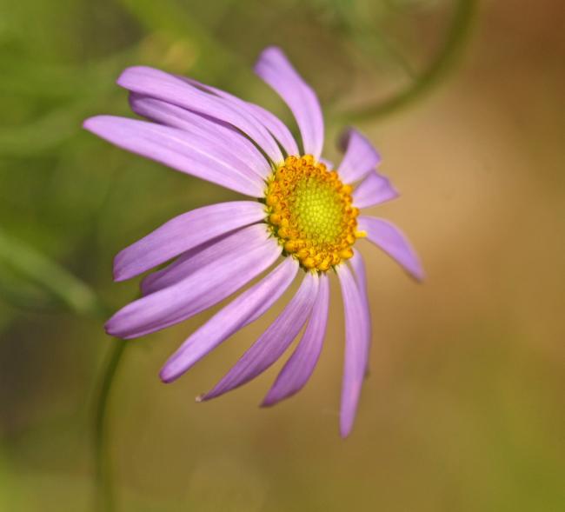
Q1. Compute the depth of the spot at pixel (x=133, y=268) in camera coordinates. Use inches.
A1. 3.1 inches

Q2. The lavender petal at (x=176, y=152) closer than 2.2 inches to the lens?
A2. no

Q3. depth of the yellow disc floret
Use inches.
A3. 3.5 inches

